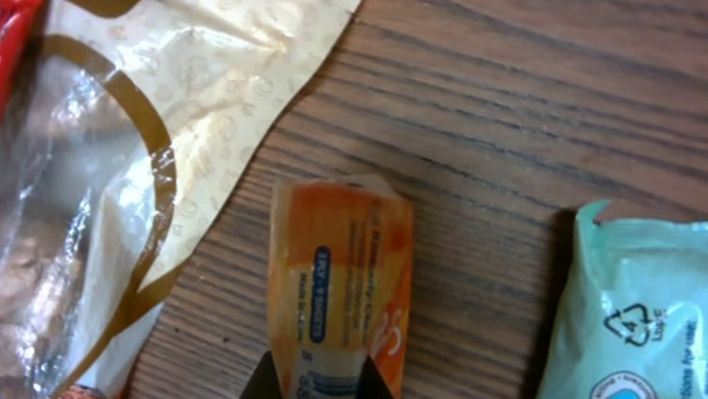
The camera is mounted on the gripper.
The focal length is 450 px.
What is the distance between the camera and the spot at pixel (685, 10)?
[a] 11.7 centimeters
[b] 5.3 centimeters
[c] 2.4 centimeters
a
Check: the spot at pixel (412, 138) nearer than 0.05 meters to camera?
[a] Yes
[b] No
b
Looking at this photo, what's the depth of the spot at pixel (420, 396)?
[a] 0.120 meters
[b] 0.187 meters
a
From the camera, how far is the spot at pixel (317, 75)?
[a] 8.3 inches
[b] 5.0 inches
b
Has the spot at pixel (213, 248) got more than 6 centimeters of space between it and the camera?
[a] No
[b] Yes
b
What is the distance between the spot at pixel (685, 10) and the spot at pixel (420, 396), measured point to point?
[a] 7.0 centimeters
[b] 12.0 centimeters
b
